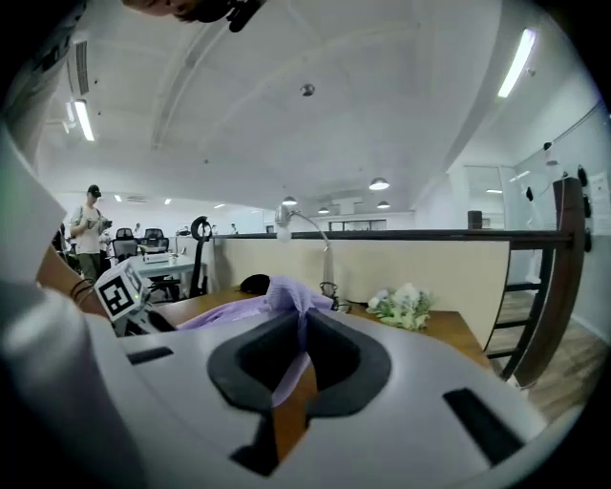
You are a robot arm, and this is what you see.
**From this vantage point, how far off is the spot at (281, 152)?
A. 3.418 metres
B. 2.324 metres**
A. 3.418 metres

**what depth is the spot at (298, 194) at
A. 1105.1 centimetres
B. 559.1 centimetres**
B. 559.1 centimetres

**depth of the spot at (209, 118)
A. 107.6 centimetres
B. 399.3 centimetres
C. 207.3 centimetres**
C. 207.3 centimetres

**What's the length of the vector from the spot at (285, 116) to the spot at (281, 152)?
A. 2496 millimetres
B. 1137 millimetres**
B. 1137 millimetres

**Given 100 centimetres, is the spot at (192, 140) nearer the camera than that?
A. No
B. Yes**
A. No

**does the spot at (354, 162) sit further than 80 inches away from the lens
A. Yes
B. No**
A. Yes

